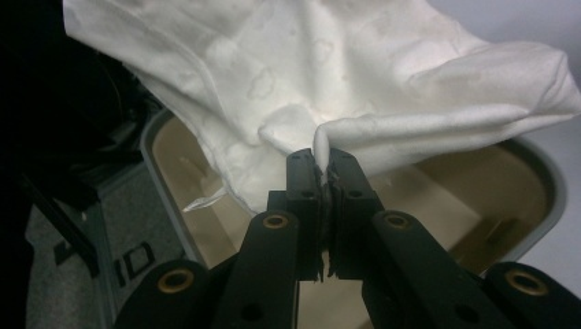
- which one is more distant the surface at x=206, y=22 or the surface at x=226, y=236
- the surface at x=226, y=236
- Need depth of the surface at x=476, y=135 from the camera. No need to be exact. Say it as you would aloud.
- one hundred twenty-one millimetres
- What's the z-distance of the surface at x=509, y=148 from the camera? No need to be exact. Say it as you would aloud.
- one hundred sixty-nine millimetres
